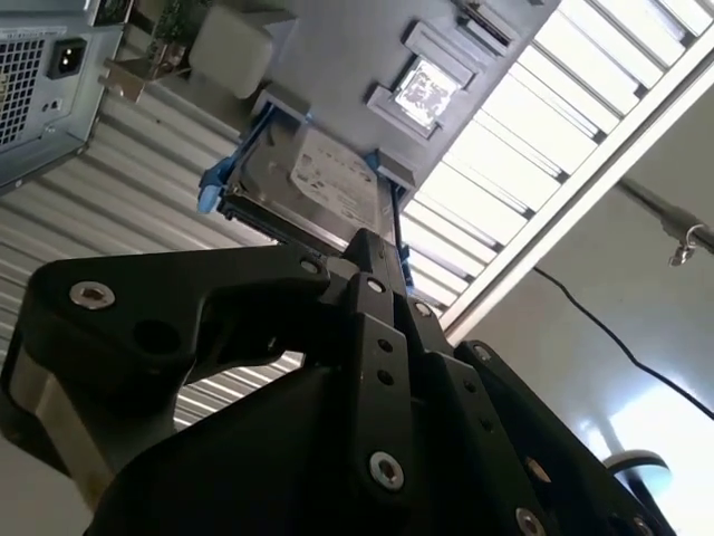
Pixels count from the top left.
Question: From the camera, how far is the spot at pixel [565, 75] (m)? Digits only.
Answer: 0.322

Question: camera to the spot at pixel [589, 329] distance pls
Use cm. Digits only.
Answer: 141.1

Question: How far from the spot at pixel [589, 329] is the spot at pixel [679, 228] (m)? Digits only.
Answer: 1.030

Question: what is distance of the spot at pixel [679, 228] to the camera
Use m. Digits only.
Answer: 0.489

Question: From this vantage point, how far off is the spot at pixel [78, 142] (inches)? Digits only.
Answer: 13.1

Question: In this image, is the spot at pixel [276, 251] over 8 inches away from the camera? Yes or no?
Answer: No.

